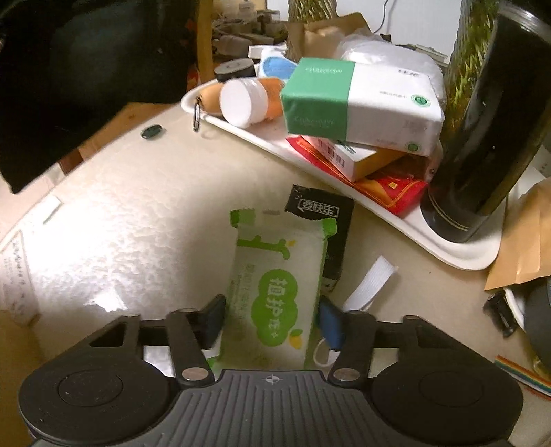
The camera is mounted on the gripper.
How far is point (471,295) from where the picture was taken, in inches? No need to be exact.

7 inches

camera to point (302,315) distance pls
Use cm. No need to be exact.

12 centimetres

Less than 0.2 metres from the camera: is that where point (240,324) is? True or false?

true

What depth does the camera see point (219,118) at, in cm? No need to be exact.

28 centimetres

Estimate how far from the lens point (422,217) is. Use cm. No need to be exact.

21 centimetres

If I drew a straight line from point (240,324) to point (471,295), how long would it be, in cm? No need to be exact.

19 centimetres

